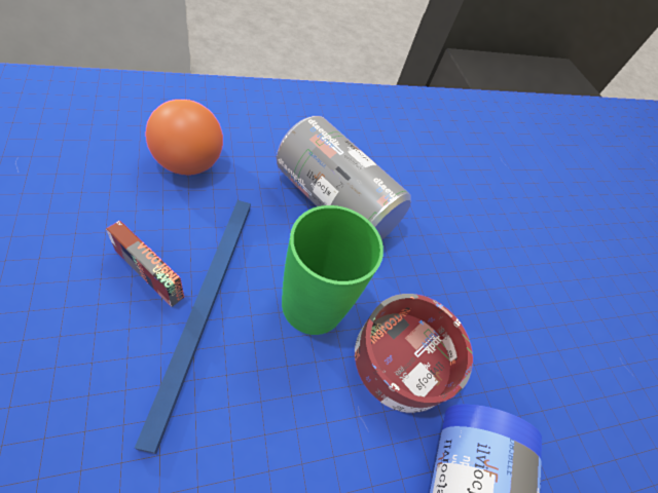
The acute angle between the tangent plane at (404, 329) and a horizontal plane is 0°.
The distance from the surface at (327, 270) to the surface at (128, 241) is 0.155 m.
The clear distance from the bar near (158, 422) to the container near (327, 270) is 0.050 m.
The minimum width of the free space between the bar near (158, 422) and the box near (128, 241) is 0.011 m.
